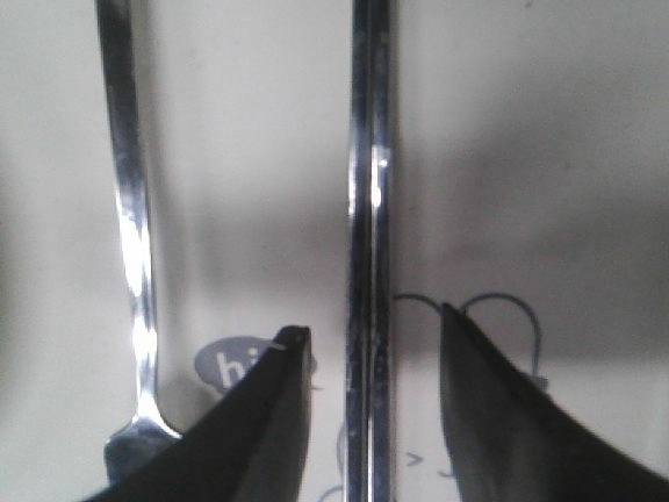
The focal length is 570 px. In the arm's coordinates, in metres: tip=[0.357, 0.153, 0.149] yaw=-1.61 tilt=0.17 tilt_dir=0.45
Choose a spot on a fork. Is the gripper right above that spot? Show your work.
Fork: pixel (148, 435)
Going straight down, the gripper lands at: (389, 315)
Offset right in the image ~ -0.059 m
Offset up in the image ~ -0.025 m
Image right, in the arm's axes = (cos(yaw), sin(yaw)) = (cos(-1.61), sin(-1.61)) = (-0.039, -0.999)
Image up, in the arm's axes = (-sin(yaw), cos(yaw)) = (0.999, -0.039)
Move = offset right * image right + offset up * image up = -0.059 * (-0.039, -0.999) + (-0.025) * (0.999, -0.039) = (-0.023, 0.060) m
New position = tip + move = (0.357, 0.153) + (-0.023, 0.060) = (0.334, 0.213) m
Distance to move = sqrt((-0.023)**2 + 0.060**2) = 0.064 m
Lined up (within 0.02 m)? 0.064 >= 0.02, so no
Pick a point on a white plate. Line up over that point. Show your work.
White plate: pixel (569, 162)
Going straight down, the gripper lands at: (389, 315)
Offset right in the image ~ 0.042 m
Offset up in the image ~ 0.037 m
Image right, in the arm's axes = (cos(yaw), sin(yaw)) = (cos(-1.61), sin(-1.61)) = (-0.039, -0.999)
Image up, in the arm's axes = (-sin(yaw), cos(yaw)) = (0.999, -0.039)
Move = offset right * image right + offset up * image up = 0.042 * (-0.039, -0.999) + 0.037 * (0.999, -0.039) = (0.035, -0.043) m
New position = tip + move = (0.357, 0.153) + (0.035, -0.043) = (0.392, 0.110) m
Distance to move = sqrt(0.035**2 + (-0.043)**2) = 0.055 m
Lined up before the move (within 0.02 m)? 0.055 >= 0.02, so no
